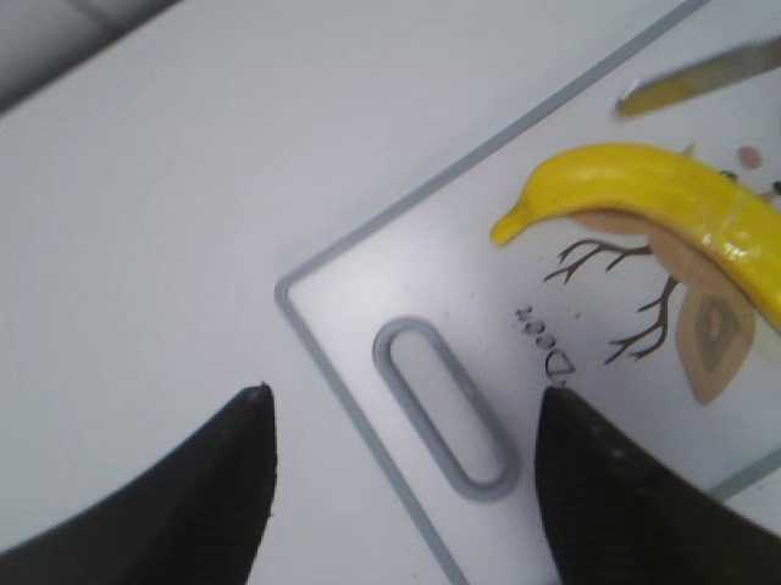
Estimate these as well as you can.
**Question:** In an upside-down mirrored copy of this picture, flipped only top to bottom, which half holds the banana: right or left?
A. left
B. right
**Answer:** B.

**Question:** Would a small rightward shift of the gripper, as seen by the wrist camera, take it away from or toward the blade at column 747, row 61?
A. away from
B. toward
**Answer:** B.

